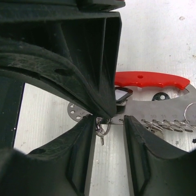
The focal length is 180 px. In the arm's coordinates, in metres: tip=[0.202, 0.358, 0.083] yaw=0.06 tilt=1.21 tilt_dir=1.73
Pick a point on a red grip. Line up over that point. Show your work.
Red grip: at (149, 79)
Spot straight below the gripper: (109, 119)
Error right in the image ≈ 0.034 m
Error up in the image ≈ 0.054 m
Image right, in the arm's axes = (cos(yaw), sin(yaw)) = (cos(0.06), sin(0.06)) = (0.998, 0.060)
Image up, in the arm's axes = (-sin(yaw), cos(yaw)) = (-0.060, 0.998)
Move = error right × image right + error up × image up = 0.034 × (0.998, 0.060) + 0.054 × (-0.060, 0.998) = (0.031, 0.056) m
New position = tip + move = (0.202, 0.358) + (0.031, 0.056) = (0.233, 0.414) m
Length of the move = √(0.031² + 0.056²) = 0.064 m
Lined up before moving (within 0.02 m)? 0.064 ≥ 0.02, so no
